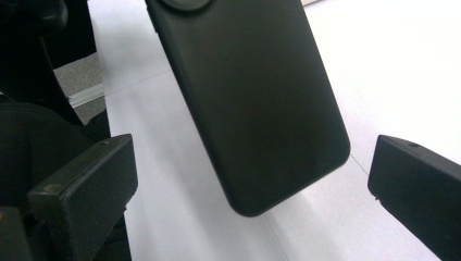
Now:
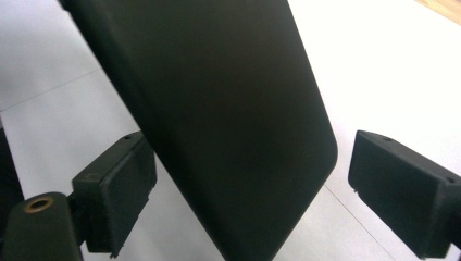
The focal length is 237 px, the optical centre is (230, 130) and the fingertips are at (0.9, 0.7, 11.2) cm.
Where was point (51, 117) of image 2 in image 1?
[138, 105]
